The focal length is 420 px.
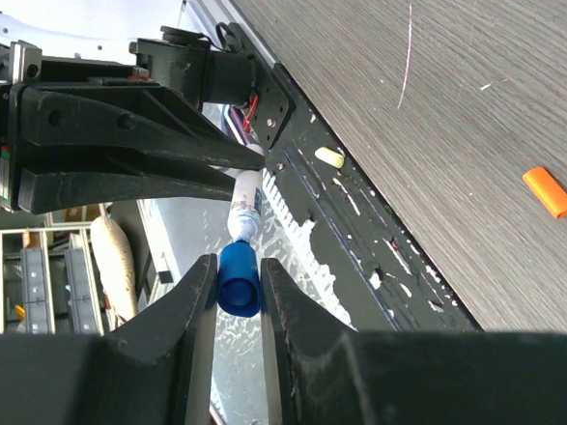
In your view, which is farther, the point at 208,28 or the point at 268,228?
the point at 208,28

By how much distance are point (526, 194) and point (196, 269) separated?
0.23 metres

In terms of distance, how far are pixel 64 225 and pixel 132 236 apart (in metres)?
3.41

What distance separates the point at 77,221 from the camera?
414.5 centimetres

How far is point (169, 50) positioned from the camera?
17.11 inches

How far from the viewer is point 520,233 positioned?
0.894 feet

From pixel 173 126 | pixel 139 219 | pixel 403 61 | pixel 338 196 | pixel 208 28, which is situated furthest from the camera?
pixel 139 219

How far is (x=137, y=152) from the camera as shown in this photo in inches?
8.13

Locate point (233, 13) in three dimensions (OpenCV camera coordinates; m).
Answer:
(-0.070, -0.276, 0.573)

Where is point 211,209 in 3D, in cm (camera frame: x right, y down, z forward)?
(-11.6, -0.5, 65.6)

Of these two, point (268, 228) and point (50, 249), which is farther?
point (50, 249)

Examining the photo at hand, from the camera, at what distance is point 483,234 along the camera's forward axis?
29.3 cm

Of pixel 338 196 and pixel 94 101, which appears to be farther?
pixel 338 196

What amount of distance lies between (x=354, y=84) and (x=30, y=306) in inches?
152.87

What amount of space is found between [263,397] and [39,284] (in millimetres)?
3738

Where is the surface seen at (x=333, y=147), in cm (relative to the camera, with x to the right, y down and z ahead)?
(4.8, -6.3, 41.3)

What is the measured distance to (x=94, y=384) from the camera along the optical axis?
0.109 ft

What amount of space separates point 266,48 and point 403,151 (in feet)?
0.82

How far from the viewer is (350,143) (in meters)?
0.40

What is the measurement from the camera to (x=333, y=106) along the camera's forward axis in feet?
1.35

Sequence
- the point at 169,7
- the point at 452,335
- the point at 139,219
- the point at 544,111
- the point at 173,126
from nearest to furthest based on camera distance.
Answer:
the point at 452,335 < the point at 173,126 < the point at 544,111 < the point at 169,7 < the point at 139,219

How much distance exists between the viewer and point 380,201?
0.37 meters

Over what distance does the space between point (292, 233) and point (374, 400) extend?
17.40 inches
